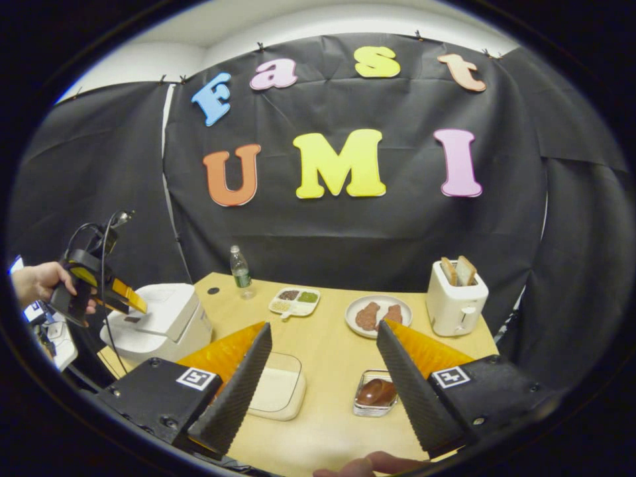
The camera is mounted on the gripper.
Looking at the wooden table at (330, 344) and the chopstick holder at (375, 392), the one further back is the wooden table.
The image puts the point at (404, 362) at a depth of 86 mm.
Along the camera's viewing axis, the point at (458, 284) is 491 mm out.
Of the point at (398, 121) and the point at (204, 330), the camera is farther from the point at (398, 121).
